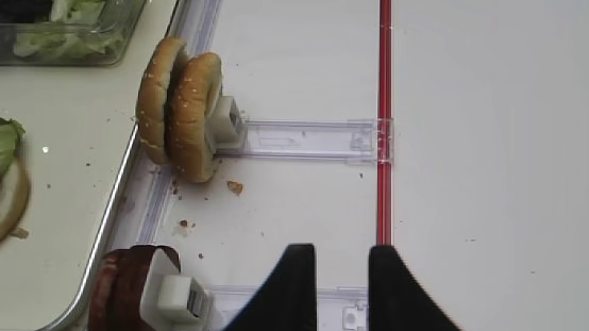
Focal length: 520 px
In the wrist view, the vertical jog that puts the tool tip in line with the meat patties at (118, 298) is 10.7 cm down.
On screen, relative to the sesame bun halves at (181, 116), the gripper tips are lower.
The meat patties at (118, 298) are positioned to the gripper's left.
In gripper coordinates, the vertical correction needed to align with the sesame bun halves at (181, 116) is 3.2 cm down.
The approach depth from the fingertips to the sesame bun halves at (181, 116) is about 21.4 cm.
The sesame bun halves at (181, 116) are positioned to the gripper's left.
